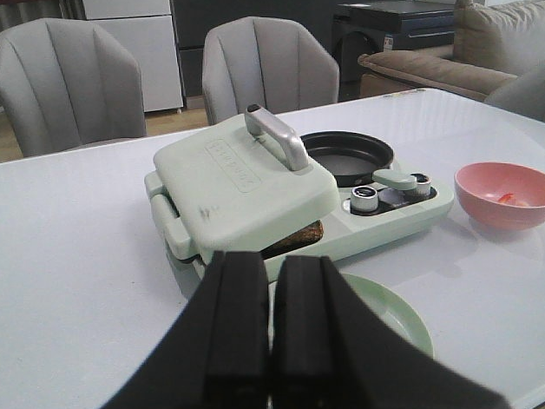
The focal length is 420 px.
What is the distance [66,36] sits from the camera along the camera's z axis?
1.571 meters

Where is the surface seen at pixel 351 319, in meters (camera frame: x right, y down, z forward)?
(0.015, 0.022, 0.085)

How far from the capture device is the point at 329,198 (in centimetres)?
45.3

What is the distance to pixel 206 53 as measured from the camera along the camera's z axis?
1.369m

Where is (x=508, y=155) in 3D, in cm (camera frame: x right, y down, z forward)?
(43.5, -9.0, 78.7)

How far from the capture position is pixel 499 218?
0.547m

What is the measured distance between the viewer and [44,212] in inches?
26.29

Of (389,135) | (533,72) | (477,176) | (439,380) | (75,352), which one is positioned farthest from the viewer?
(533,72)

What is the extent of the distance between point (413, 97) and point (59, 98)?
4.178 ft

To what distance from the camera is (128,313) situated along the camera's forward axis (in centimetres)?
47.3

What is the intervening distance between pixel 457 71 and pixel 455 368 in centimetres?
149.5

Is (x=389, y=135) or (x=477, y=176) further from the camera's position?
(x=389, y=135)

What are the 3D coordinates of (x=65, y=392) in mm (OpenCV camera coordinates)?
(-186, 169, 393)

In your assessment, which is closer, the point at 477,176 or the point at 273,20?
the point at 477,176

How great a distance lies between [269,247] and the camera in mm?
461

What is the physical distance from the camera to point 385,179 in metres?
0.524

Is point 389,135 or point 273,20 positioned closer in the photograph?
point 389,135

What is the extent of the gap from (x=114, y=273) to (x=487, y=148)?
2.284ft

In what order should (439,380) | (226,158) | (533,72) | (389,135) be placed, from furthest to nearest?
(533,72) > (389,135) > (226,158) > (439,380)

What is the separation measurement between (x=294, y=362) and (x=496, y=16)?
218.3cm

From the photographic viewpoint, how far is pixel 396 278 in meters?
0.509

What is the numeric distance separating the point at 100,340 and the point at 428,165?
1.955 feet

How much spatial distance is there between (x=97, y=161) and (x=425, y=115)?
2.388 feet
